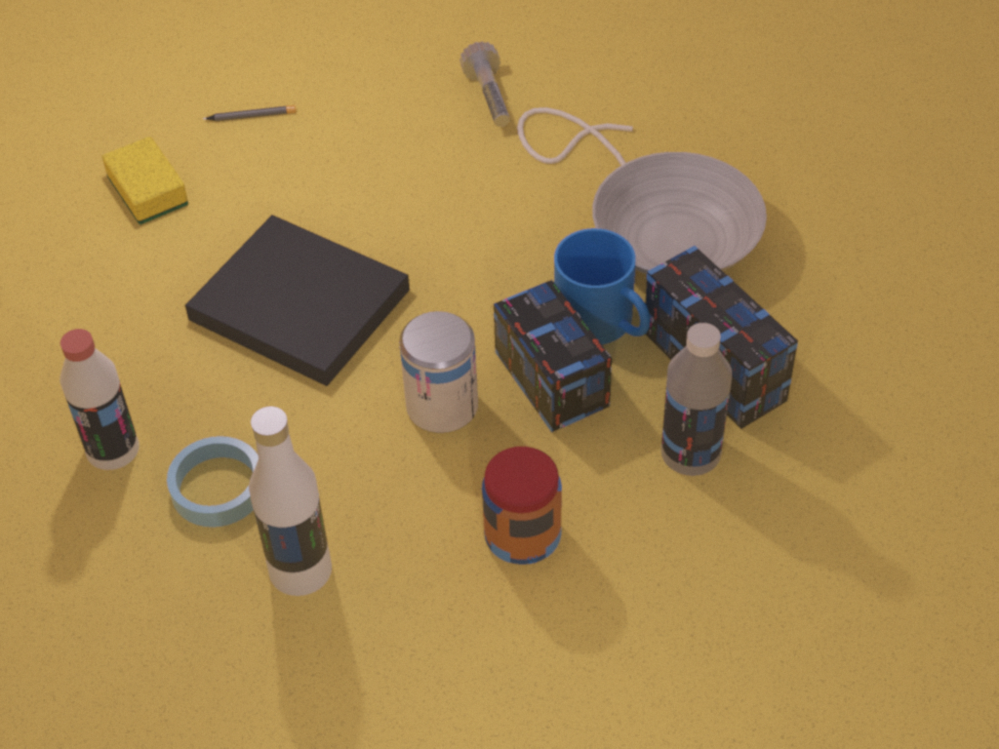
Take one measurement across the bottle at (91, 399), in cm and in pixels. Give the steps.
True size: about 5.2 cm
Endpoints: (69, 407), (122, 389)
Size in the image = sqrt((122 - 69)^2 + (407 - 389)^2) = 56 px
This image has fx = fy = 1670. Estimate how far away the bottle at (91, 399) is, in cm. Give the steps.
Distance = focal length * true size / size in the image = 1670 * 5.2 / 56 = 155.1 cm
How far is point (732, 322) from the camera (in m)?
1.646
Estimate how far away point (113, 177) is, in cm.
189.8
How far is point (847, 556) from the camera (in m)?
1.585
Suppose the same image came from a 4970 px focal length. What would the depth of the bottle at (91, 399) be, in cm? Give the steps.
Distance = focal length * true size / size in the image = 4970 * 5.2 / 56 = 461.5 cm
